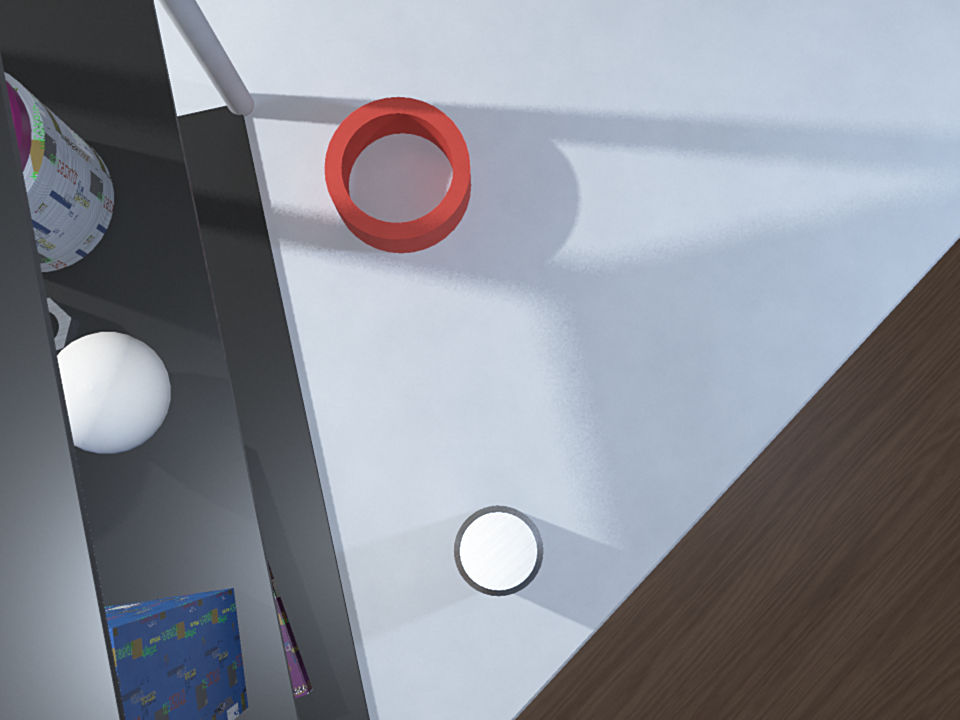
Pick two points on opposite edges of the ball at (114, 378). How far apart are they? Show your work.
Real size: about 5.5 cm
Edges: (106, 332), (128, 450)
Size in pixels = sqrt((128 - 106)^2 + (450 - 332)^2) = 120 px
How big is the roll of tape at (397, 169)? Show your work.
Real size: about 10.5 cm
Edges: (397, 97), (397, 252)
Size in pixels = 252 - 97 = 155 px
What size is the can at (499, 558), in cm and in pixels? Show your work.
Real size: about 5.2 cm
Edges: (499, 505), (499, 595)
Size in pixels = 595 - 505 = 90 px
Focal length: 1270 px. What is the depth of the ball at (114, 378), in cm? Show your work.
Distance from the camera = focal length * real size / size in pixels = 1270 * 5.5 / 120 = 58.2 cm
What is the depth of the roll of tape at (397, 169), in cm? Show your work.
Distance from the camera = focal length * real size / size in pixels = 1270 * 10.5 / 155 = 86.0 cm
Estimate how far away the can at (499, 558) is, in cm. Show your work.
Distance from the camera = focal length * real size / size in pixels = 1270 * 5.2 / 90 = 73.4 cm
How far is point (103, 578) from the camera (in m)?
0.61
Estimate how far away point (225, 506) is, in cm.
61.4
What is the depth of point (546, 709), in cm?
146.4
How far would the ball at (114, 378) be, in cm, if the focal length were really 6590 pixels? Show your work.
Distance from the camera = focal length * real size / size in pixels = 6590 * 5.5 / 120 = 302.0 cm
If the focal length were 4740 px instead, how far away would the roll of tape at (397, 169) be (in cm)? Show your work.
Distance from the camera = focal length * real size / size in pixels = 4740 * 10.5 / 155 = 321.1 cm
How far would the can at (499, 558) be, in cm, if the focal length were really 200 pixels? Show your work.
Distance from the camera = focal length * real size / size in pixels = 200 * 5.2 / 90 = 11.6 cm
